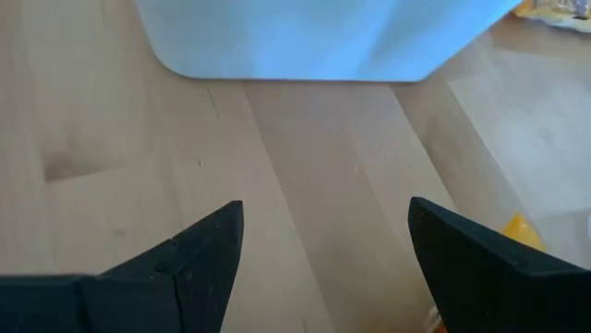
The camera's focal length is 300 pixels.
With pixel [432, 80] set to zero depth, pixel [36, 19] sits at -5.6 cm.
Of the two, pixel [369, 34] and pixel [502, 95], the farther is pixel [502, 95].
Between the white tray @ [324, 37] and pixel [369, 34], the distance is 2.3 cm.
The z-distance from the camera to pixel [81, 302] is 3.7 cm.
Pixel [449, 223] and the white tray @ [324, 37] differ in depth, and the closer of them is pixel [449, 223].
